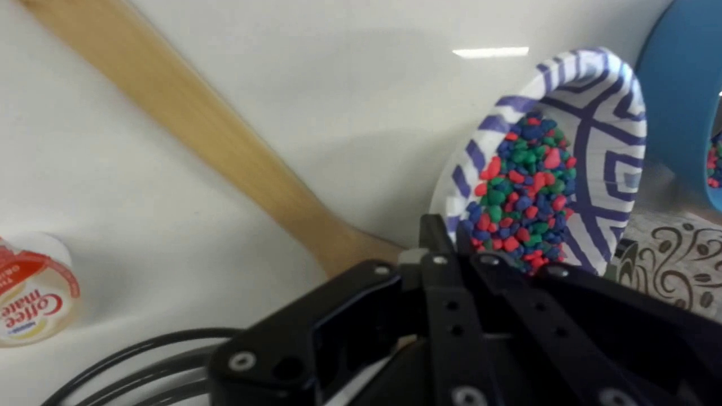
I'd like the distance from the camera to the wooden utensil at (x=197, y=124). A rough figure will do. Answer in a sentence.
The wooden utensil at (x=197, y=124) has a depth from the camera of 16 cm.
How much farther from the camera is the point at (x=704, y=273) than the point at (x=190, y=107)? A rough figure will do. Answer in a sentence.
Taking the point at (x=190, y=107) as the reference, the point at (x=704, y=273) is farther away by 7 cm.
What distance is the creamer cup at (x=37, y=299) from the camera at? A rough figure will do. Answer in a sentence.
The scene depth at the creamer cup at (x=37, y=299) is 15 cm.
